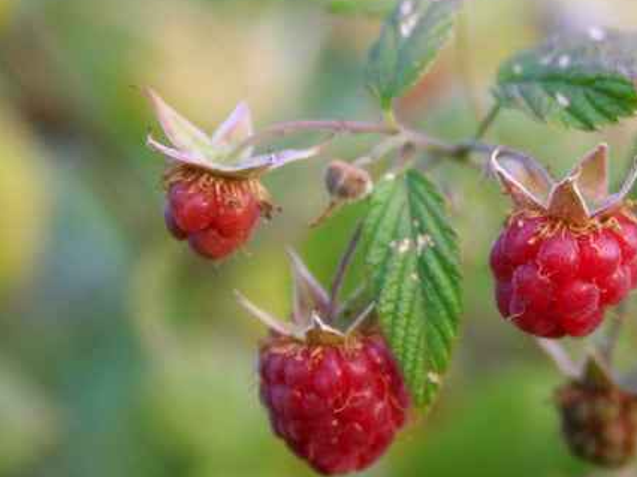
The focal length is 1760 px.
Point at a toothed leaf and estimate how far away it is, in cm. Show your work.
Position in the image: (413, 275)
Edge pixels: (401, 174), (428, 404)
Apparent size = √((428 − 401)² + (404 − 174)²) = 232 px
True size ≈ 2.5 cm
Distance = focal length × true size ÷ apparent size = 1760 × 2.5 ÷ 232 = 19.0 cm
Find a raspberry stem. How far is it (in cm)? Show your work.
Position in the image: (311, 126)
Edge pixels: (228, 156), (398, 127)
Apparent size = √((398 − 228)² + (156 − 127)²) = 172 px
True size ≈ 1.9 cm
Distance = focal length × true size ÷ apparent size = 1760 × 1.9 ÷ 172 = 19.4 cm
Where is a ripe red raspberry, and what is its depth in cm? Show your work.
Position in the image: (332, 399)
Edge pixels: (259, 358), (395, 434)
Apparent size = √((395 − 259)² + (434 − 358)²) = 156 px
True size ≈ 1.7 cm
Distance = focal length × true size ÷ apparent size = 1760 × 1.7 ÷ 156 = 19.2 cm
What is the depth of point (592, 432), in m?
0.217
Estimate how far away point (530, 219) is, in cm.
18.7
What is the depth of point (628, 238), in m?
0.187
